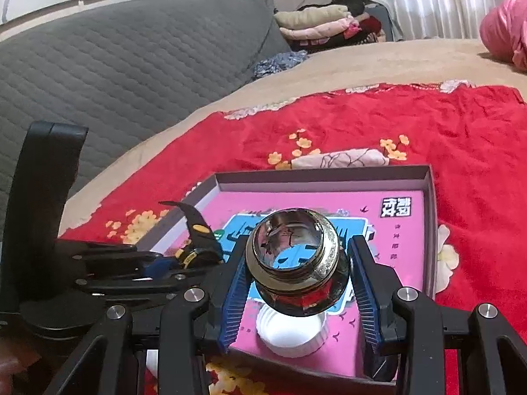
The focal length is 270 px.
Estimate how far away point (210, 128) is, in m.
0.689
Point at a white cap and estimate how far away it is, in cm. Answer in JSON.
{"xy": [290, 336], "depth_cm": 16.3}
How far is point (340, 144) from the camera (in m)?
0.425
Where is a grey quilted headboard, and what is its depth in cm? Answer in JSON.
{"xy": [122, 70], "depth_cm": 74.8}
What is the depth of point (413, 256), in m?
0.208
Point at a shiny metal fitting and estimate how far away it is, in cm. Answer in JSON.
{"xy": [304, 290], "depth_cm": 8.9}
